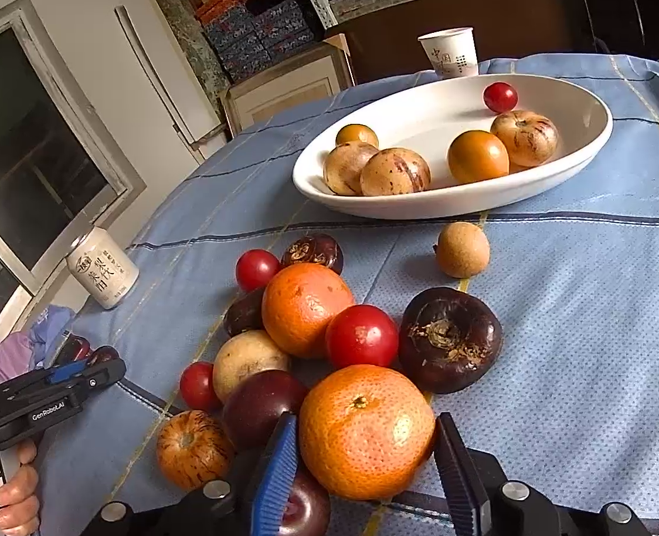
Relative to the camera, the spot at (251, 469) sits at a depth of 82 millimeters.
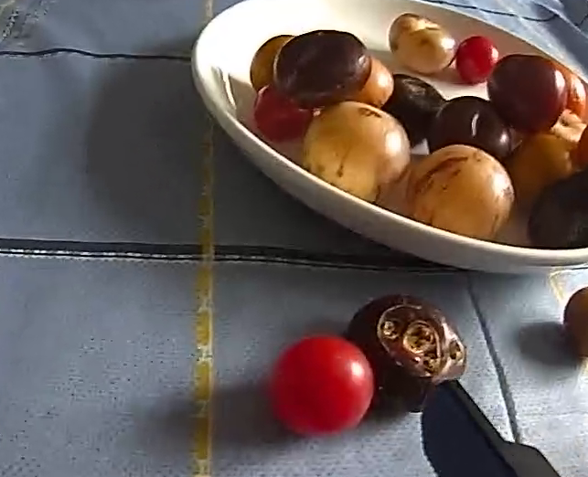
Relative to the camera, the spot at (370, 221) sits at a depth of 196 millimeters.
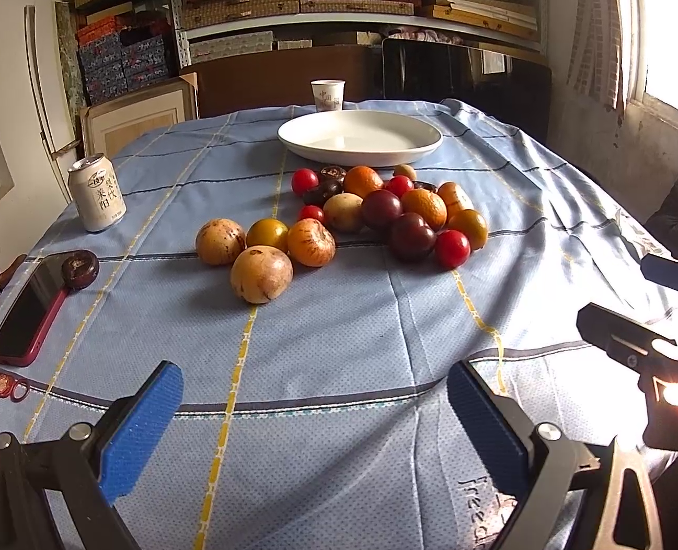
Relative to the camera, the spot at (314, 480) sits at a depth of 125 millimeters.
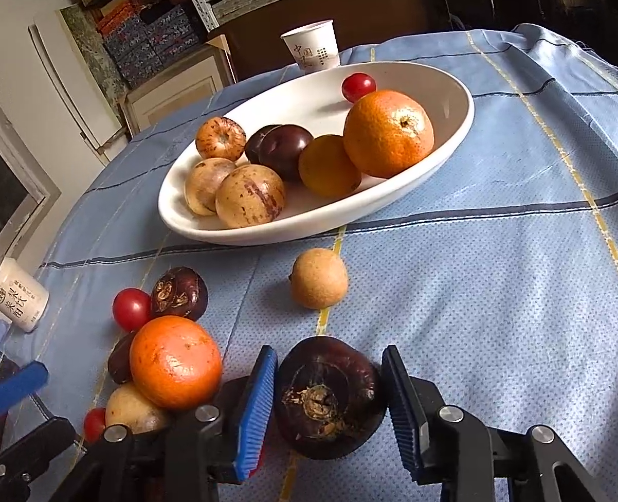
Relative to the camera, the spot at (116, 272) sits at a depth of 259 millimeters.
